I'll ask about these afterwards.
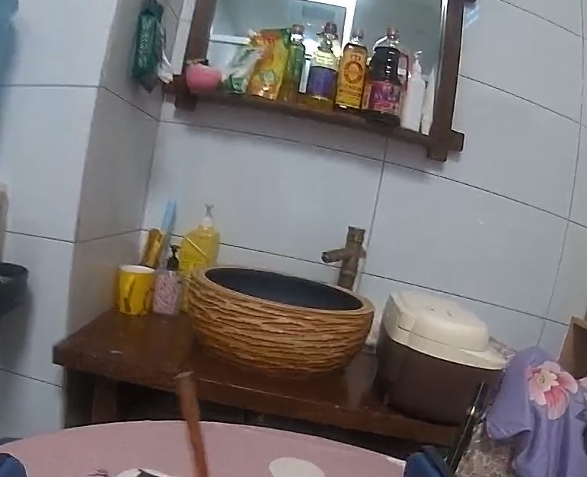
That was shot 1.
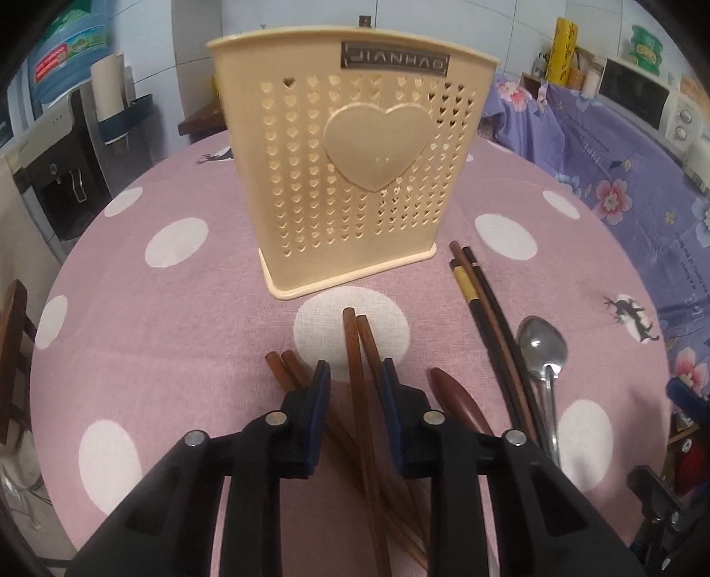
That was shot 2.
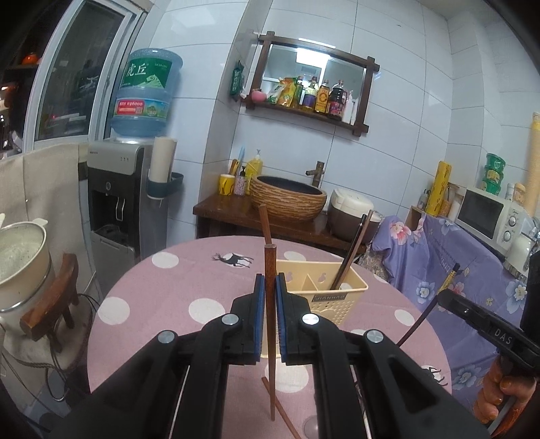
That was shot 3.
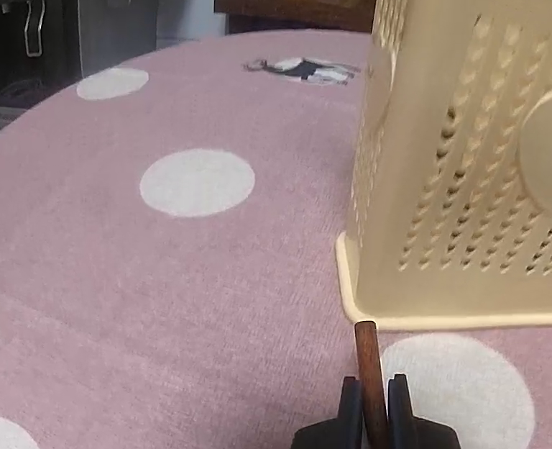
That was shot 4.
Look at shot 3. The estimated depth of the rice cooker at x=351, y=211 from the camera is 79.3 centimeters.
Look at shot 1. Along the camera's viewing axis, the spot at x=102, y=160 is 87.0 centimeters out.
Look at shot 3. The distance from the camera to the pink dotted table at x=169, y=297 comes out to 35.9 centimeters.
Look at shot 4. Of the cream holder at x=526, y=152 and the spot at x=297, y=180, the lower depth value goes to the cream holder at x=526, y=152.
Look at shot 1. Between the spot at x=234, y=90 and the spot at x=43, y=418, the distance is 87.4 centimeters.
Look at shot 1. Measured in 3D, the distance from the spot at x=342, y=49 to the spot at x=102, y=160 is 64.7 centimeters.
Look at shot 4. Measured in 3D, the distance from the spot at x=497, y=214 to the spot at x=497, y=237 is 1.5 centimeters.
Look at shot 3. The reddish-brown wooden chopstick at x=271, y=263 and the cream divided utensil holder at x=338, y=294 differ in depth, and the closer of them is the reddish-brown wooden chopstick.
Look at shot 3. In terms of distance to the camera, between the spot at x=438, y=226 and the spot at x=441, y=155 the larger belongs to the spot at x=441, y=155.
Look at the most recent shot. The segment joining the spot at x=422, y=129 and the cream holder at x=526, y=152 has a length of 3.5 centimeters.
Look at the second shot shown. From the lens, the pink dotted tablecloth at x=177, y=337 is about 15.5 centimeters away.
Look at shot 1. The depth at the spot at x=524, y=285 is 123.9 centimeters.
